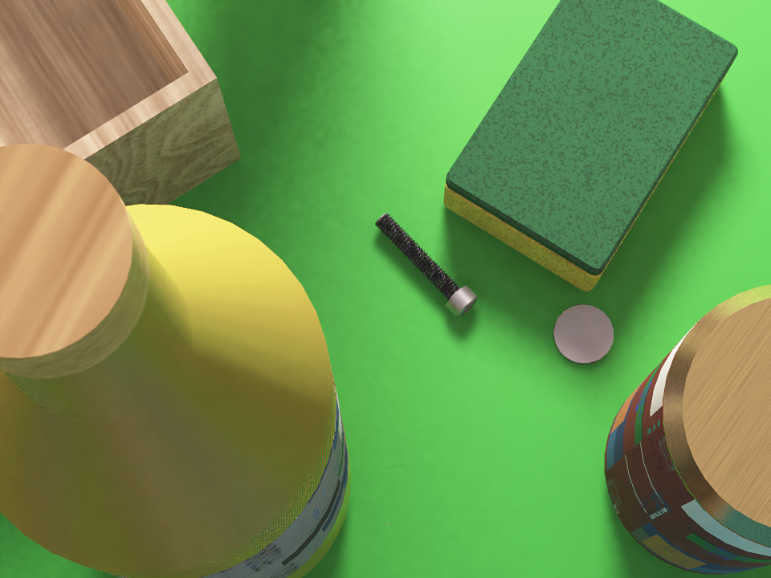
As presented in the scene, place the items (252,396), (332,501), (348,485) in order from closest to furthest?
(252,396) → (332,501) → (348,485)

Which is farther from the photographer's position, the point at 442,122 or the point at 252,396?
the point at 442,122

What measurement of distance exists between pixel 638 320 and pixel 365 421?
0.304ft

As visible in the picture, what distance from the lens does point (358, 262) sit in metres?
0.535

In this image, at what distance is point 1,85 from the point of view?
54.5 centimetres

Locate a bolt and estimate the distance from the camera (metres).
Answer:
[428,266], 0.527 metres

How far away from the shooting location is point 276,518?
1.110 feet

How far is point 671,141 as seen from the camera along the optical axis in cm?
51.3

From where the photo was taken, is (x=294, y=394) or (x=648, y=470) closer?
(x=294, y=394)

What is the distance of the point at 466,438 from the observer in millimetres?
522

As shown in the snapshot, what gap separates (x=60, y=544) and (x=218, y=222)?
2.82 inches

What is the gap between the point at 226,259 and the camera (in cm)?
31.9

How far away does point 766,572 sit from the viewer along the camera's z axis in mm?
513

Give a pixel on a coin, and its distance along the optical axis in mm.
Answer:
(583, 334), 528 mm

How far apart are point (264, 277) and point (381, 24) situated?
0.241 metres

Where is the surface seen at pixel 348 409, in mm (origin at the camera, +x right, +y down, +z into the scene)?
(-12, 38, 525)

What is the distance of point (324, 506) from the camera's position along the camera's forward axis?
1.357 feet

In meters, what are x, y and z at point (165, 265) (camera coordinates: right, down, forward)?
(-0.039, -0.004, 0.293)

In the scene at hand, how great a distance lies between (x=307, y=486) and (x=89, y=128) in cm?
22.8
